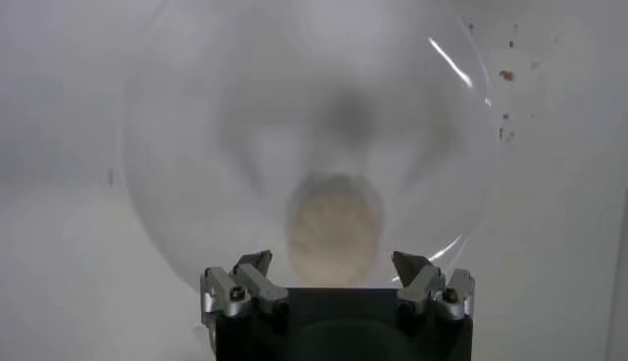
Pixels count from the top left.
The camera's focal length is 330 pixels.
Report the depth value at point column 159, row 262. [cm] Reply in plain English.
Roughly 28.0 centimetres.
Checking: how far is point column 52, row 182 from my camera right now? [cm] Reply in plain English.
That's 26.9 centimetres.
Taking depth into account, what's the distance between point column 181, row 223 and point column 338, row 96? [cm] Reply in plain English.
About 17.4 centimetres.
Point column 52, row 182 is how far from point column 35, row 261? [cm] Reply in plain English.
Roughly 6.7 centimetres.
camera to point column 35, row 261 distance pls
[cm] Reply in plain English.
Approximately 27.0 centimetres.
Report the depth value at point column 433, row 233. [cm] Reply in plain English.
Close to 30.0 centimetres.
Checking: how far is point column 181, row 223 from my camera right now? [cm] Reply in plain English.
Somewhere near 27.8 centimetres.
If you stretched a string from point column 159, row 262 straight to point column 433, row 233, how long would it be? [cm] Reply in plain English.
Close to 24.5 centimetres.
